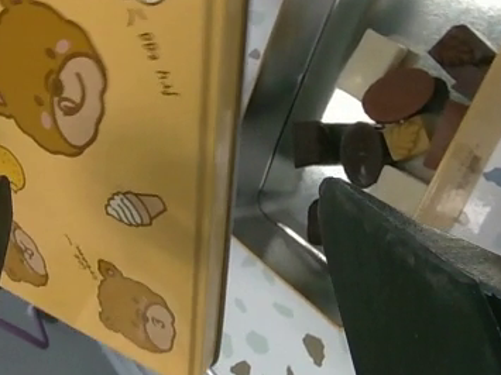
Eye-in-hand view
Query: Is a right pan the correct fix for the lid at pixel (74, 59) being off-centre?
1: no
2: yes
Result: 1
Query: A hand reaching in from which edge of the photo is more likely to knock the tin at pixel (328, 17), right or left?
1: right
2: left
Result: 1
